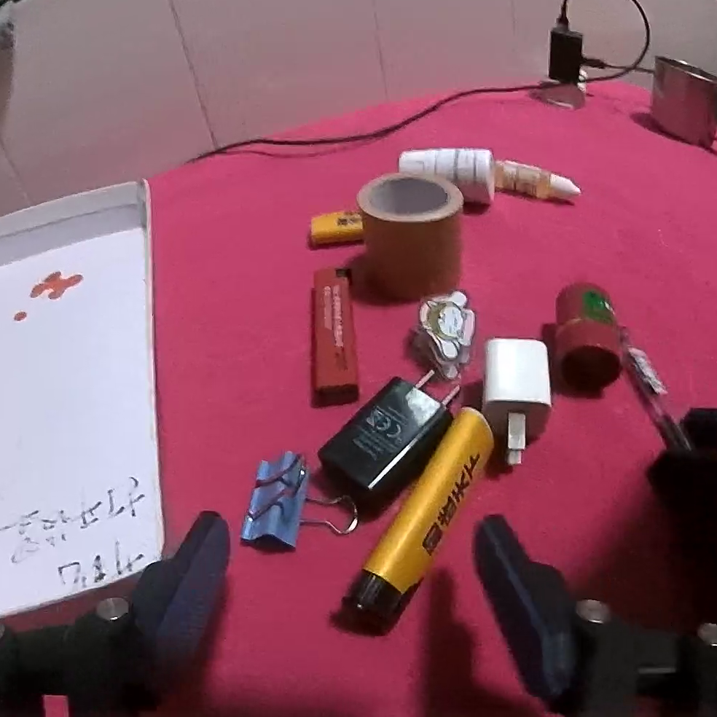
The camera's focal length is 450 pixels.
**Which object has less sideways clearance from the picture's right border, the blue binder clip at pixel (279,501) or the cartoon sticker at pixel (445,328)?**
The cartoon sticker.

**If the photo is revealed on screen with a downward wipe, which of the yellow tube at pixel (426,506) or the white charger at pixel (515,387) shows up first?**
The white charger.

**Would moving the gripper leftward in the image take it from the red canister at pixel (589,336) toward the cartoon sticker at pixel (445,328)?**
Yes.

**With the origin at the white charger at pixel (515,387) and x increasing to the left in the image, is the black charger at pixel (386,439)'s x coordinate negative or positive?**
Positive.

